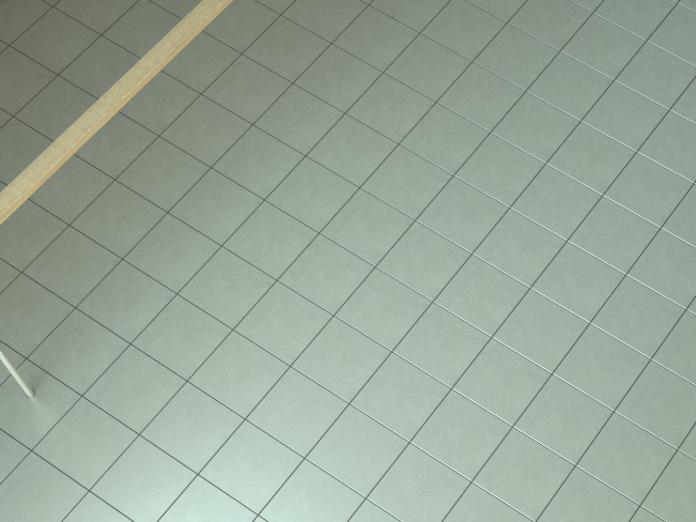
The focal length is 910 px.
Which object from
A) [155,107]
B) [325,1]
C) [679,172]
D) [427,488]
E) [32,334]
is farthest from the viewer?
[325,1]

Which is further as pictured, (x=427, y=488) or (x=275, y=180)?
(x=275, y=180)

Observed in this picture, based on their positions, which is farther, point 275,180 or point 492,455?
point 275,180

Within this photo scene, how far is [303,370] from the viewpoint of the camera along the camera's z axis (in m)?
4.14

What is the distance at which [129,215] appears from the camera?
15.4 ft

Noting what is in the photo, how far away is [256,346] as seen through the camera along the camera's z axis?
4.23 meters

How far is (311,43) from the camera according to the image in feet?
17.4

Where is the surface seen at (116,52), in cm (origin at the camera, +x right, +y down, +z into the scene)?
(-115, -96, 531)

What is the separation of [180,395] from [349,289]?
914 millimetres

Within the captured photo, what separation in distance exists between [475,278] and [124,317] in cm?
160

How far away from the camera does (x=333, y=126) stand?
4978 millimetres

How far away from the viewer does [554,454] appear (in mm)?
3836

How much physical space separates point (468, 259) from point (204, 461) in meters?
1.56

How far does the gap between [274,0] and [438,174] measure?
1.38m

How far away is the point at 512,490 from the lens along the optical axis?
374 centimetres

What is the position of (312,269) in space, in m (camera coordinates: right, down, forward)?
(-0.16, 0.04, 4.47)

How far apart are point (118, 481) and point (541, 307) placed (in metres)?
2.04

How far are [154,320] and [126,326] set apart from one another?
0.13 m

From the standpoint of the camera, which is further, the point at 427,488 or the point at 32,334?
the point at 32,334

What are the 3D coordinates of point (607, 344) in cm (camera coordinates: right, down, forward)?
(117, 35, 416)

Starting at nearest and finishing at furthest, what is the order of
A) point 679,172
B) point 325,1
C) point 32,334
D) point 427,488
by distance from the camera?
point 427,488
point 32,334
point 679,172
point 325,1

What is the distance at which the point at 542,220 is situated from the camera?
15.1 feet

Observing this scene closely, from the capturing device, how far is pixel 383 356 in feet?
13.7
